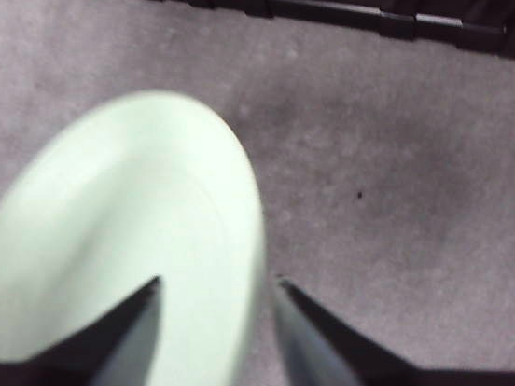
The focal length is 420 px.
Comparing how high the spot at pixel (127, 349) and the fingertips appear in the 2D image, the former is lower.
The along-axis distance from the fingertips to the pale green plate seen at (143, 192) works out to 0.102 m.
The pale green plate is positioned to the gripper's left.
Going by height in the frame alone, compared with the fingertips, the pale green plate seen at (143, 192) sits higher.
